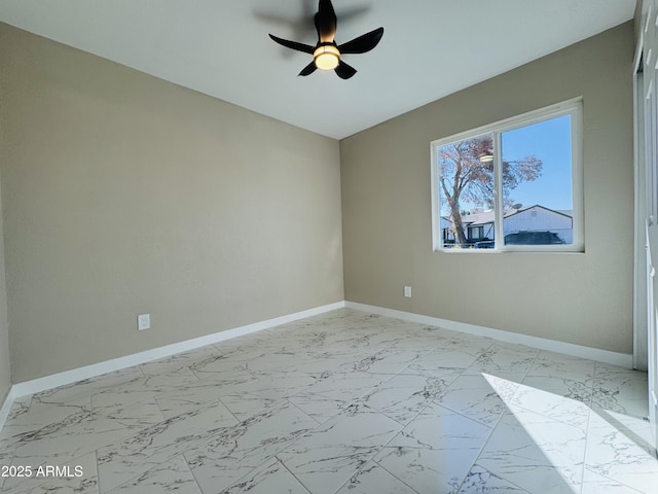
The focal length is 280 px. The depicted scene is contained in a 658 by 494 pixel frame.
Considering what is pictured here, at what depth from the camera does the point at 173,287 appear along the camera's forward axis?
266 cm

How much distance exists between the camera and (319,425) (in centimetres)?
158

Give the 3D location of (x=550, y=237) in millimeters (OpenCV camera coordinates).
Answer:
(1979, -87, 2488)

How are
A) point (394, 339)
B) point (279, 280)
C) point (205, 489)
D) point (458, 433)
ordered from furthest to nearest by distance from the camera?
point (279, 280) → point (394, 339) → point (458, 433) → point (205, 489)

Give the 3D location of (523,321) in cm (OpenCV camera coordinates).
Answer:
(182, 69, 260)

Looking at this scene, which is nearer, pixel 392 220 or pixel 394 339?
pixel 394 339

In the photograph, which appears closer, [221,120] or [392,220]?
[221,120]

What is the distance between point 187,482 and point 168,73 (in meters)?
3.04

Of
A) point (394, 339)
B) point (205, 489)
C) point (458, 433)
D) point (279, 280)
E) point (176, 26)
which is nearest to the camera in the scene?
point (205, 489)

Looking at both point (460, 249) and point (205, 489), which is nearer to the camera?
point (205, 489)

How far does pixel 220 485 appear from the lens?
1200 mm

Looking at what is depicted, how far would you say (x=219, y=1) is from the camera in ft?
5.91

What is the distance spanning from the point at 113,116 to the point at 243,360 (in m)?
2.37

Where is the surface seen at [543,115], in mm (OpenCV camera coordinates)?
(1918, -1173, 2492)

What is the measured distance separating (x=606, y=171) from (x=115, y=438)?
3733mm

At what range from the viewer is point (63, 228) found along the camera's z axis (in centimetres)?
213

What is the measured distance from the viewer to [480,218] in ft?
9.68

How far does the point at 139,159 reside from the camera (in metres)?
2.49

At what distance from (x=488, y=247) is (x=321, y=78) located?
93.5 inches

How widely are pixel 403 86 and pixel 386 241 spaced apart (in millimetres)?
1803

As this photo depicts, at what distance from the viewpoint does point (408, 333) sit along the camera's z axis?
3039mm

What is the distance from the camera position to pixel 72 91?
85.7 inches

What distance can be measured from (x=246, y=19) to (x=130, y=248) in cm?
203
